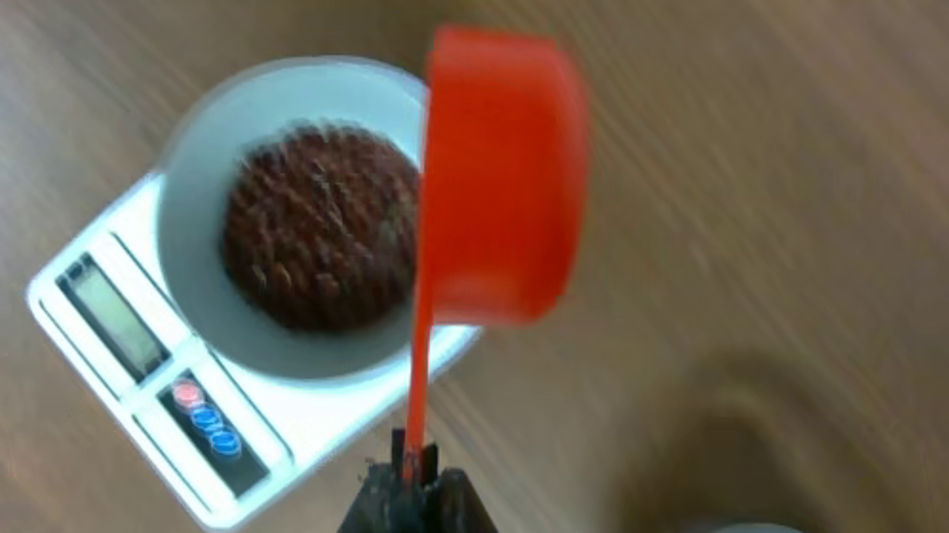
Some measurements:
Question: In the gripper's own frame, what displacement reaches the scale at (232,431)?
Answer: left 9.6 cm, down 12.3 cm and forward 16.7 cm

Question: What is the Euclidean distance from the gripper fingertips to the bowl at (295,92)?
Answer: 18.6 cm

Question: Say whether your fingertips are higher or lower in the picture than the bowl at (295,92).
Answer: lower

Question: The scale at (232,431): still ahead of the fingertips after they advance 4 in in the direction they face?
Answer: yes

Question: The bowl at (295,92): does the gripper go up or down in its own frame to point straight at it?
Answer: up

